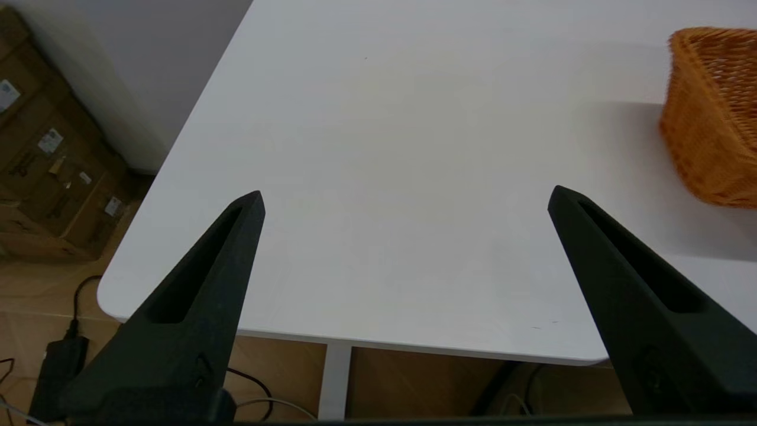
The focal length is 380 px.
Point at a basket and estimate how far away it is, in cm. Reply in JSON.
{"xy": [713, 112], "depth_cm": 32.9}
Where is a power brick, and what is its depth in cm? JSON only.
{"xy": [56, 360], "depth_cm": 93.0}
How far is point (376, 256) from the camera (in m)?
0.34
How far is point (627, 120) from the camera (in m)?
0.45
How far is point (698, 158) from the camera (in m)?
0.37
